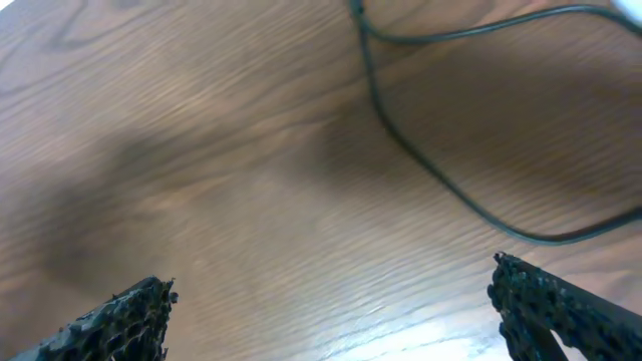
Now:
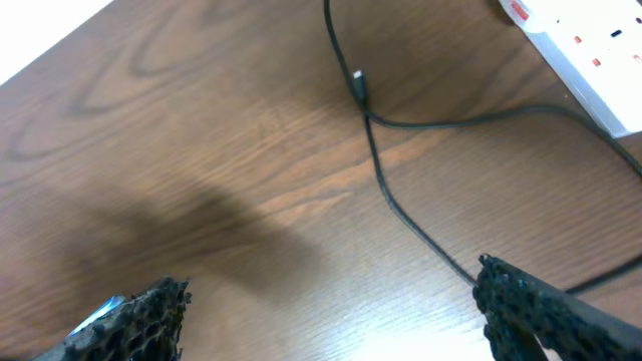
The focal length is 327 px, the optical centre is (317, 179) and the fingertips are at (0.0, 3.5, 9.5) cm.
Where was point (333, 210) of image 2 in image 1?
[320, 134]
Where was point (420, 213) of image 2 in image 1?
[420, 135]
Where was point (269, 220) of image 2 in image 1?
[249, 147]
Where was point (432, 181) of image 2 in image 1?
[435, 99]
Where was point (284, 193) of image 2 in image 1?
[266, 118]
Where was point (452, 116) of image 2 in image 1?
[462, 26]
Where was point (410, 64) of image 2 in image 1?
out of view
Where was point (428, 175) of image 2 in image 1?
[430, 93]
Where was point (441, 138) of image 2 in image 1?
[449, 51]
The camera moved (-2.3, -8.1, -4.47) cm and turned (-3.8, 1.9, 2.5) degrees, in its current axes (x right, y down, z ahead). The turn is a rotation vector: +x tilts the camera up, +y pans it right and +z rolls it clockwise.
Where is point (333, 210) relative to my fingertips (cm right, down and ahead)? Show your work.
Match in image 1: (320, 134)
Lens distortion: small
Without the rotation = (320, 134) rotated by (3.8, -1.9, -2.5) degrees = (307, 112)
Shift in y = 112 - 210 = -98 px
Pixels from centre = 112 - 179 = -67 px
Depth = (focal length × move down - pixels from centre × move ahead) / shift = (327 × (-8.1) - (-67) × (-4.47)) / (-98) = (-2648.7 - 299.49) / (-98) = -2948.19 / (-98) = 30.1 cm
Right of the camera = (x - centre x) × depth / focal length = (333 - 317) × 30.1 / 327 = 1.5 cm
Down from the camera = (y - centre y) × depth / focal length = (210 - 179) × 30.1 / 327 = 2.9 cm
From the fingertips = (right, down, depth) - fingertips = (1.5, 2.9, 30.1) - (0.0, 3.5, 9.5) = (1.5, -0.6, 20.6) cm
Would the fingertips close on that exact spot? no
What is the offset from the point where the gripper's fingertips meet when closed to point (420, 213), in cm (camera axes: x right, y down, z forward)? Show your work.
Match in image 1: (420, 135)
Lens distortion: small
Without the rotation = (420, 135) rotated by (3.8, -1.9, -2.5) degrees = (407, 109)
Shift in y = 109 - 213 = -104 px
Pixels from centre = 109 - 179 = -70 px
Depth = (focal length × move down - pixels from centre × move ahead) / shift = (327 × (-8.1) - (-70) × (-4.47)) / (-104) = (-2648.7 - 312.9) / (-104) = -2961.6 / (-104) = 28.5 cm
Right of the camera = (x - centre x) × depth / focal length = (420 - 317) × 28.5 / 327 = 9.0 cm
Down from the camera = (y - centre y) × depth / focal length = (213 - 179) × 28.5 / 327 = 3.0 cm
From the fingertips = (right, down, depth) - fingertips = (9.0, 3.0, 28.5) - (0.0, 3.5, 9.5) = (9.0, -0.5, 19.0) cm
Would the fingertips close on that exact spot? no
